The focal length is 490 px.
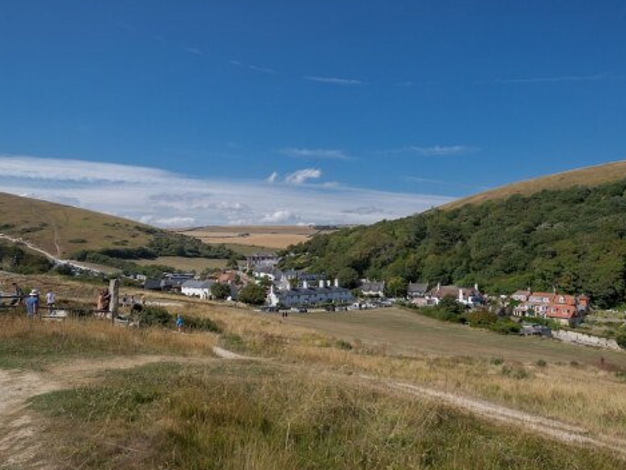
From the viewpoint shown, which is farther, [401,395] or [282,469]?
[401,395]

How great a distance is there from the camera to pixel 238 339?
2263 cm

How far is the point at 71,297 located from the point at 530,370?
37194mm

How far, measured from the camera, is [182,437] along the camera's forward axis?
5.53 meters

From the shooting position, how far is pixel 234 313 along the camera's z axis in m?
54.0

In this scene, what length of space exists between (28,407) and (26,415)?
0.47 metres

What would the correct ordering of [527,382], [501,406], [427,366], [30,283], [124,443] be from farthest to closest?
[30,283] → [427,366] → [527,382] → [501,406] → [124,443]

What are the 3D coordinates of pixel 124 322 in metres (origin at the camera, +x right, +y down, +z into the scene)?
(-8.13, 3.81, 21.81)

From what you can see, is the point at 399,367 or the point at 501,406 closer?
the point at 501,406

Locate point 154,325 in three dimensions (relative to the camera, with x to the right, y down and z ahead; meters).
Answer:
(-7.68, 4.40, 24.37)

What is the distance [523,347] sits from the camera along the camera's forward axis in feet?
171

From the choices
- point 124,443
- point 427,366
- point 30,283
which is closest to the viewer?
point 124,443

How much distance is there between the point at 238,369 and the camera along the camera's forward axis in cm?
1211

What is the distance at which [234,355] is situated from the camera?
1769 cm

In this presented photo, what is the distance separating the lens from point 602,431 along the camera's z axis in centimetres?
1019

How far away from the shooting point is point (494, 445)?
610cm

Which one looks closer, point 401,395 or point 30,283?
point 401,395

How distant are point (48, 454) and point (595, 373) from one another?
35.6m

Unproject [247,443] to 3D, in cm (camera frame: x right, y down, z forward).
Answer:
(-67, 218, 516)

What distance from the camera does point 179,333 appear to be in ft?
67.6

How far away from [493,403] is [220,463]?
9856 millimetres

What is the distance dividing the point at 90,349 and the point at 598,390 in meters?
17.6

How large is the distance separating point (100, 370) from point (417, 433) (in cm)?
741
